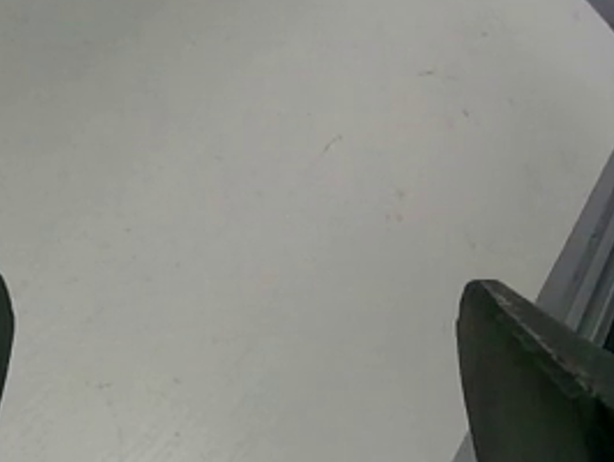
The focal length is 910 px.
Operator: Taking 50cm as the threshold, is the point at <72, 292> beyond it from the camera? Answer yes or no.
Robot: no
